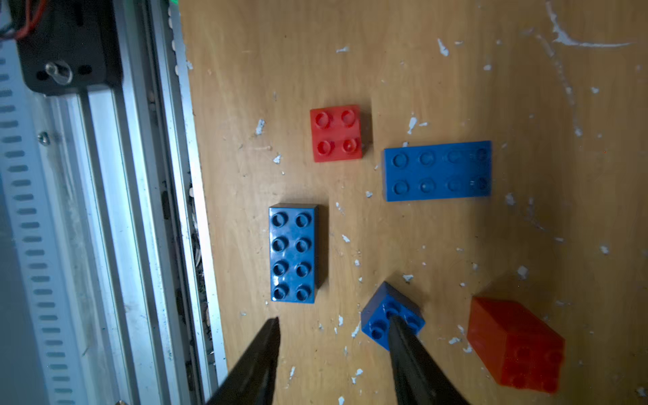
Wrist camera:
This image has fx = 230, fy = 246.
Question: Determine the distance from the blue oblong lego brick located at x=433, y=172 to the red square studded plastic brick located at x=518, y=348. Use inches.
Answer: Around 4.2 in.

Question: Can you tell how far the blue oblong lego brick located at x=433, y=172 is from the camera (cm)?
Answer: The blue oblong lego brick located at x=433, y=172 sits about 14.1 cm away.

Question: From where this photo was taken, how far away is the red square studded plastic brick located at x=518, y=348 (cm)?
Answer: Close to 13.1 cm.

